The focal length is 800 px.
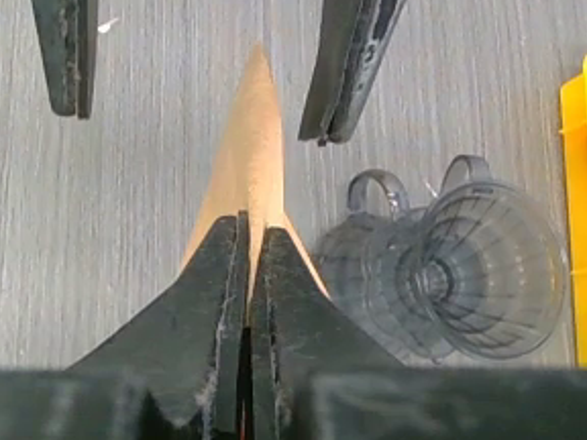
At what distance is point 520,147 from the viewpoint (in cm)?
69.7

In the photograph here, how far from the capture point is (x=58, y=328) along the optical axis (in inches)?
21.11

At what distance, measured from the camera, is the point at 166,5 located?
1.968ft

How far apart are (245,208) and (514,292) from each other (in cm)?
39.3

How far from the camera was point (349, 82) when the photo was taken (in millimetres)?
173

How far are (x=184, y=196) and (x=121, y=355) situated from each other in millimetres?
501

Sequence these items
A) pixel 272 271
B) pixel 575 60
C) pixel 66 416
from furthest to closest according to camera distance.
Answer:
1. pixel 575 60
2. pixel 272 271
3. pixel 66 416

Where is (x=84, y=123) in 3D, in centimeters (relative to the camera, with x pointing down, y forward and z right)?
(-7.0, 56.3, -15.0)

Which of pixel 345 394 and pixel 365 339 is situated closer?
pixel 345 394

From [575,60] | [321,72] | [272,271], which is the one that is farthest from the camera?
[575,60]

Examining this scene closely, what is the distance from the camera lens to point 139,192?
570 mm

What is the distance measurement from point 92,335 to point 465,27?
41.0cm

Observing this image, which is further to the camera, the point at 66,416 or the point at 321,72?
the point at 321,72

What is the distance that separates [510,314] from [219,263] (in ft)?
1.325

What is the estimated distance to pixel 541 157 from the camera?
2.308ft

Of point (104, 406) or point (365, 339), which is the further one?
point (365, 339)

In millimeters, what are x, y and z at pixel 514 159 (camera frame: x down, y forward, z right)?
(-53, 693, 190)

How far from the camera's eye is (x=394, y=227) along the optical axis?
514mm

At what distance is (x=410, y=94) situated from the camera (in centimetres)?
66.5

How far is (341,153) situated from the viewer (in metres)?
0.633

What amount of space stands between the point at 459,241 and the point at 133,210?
0.226 m

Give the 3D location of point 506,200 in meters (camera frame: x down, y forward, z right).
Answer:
(-0.012, 0.484, 0.127)

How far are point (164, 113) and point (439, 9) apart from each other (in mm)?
269
